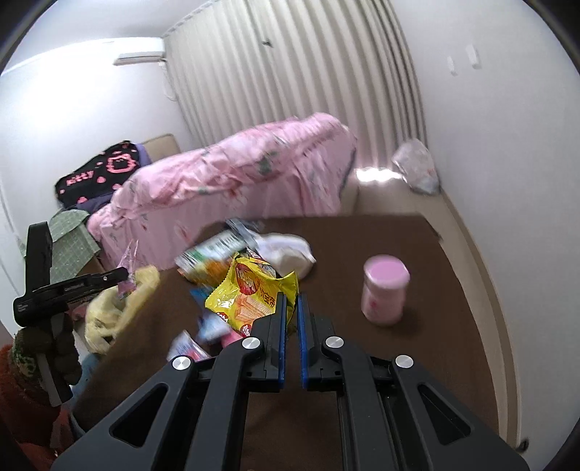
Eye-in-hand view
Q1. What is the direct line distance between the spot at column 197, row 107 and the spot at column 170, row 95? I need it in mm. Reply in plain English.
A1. The vector from the spot at column 197, row 107 to the spot at column 170, row 95 has a length of 511 mm.

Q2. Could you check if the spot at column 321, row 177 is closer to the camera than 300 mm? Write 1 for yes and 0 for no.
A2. 0

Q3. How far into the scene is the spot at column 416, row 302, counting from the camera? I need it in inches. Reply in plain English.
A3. The distance from the camera to the spot at column 416, row 302 is 10.4 in.

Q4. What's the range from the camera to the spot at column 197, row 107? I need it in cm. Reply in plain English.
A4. The camera sees the spot at column 197, row 107 at a depth of 229.9 cm.

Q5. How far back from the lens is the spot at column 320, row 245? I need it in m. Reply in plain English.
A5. The range from the camera to the spot at column 320, row 245 is 0.422 m.

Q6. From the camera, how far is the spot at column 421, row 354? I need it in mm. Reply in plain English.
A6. The range from the camera to the spot at column 421, row 354 is 198 mm.

